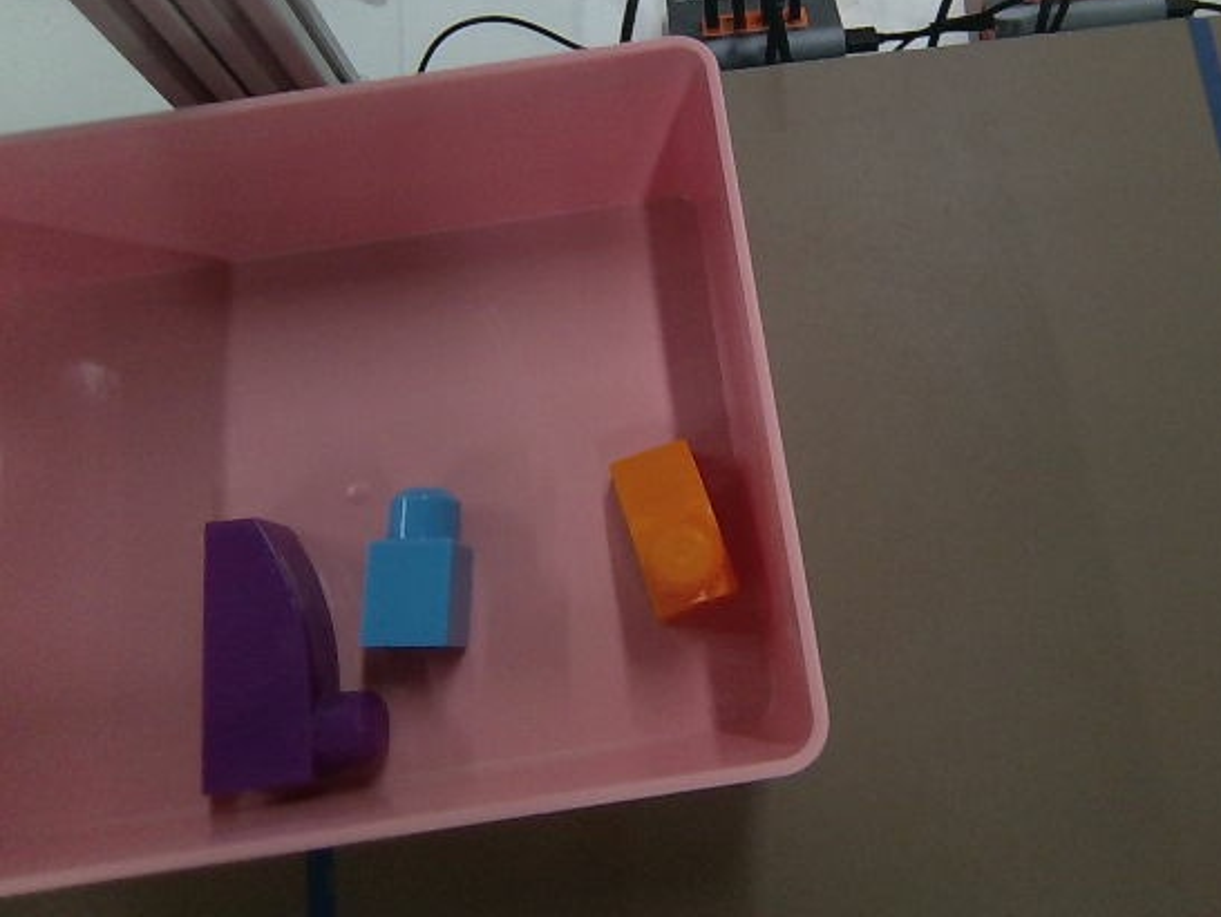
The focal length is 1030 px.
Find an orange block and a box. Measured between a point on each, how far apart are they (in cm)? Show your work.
Orange block: at (663, 497), depth ≈ 37.8 cm
Box: at (296, 307), depth ≈ 43.6 cm
Gap in the image plane ≈ 17.4 cm
Depth gap = 43.6 - 37.8 = 5.8 cm
Total distance = sqrt(gap in the image plane^2 + depth gap^2) = sqrt(17.4^2 + 5.8^2) = 18.3 cm
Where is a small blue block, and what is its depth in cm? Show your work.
Location: (419, 569)
Edge pixels: (417, 490), (417, 647)
Size in pixels = 647 - 490 = 157 px
Actual size ≈ 5.6 cm
Depth = focal length * actual size / size in pixels = 1030 * 5.6 / 157 = 36.7 cm
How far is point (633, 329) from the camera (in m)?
0.430
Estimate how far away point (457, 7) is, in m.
0.607
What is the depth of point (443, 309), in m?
0.435
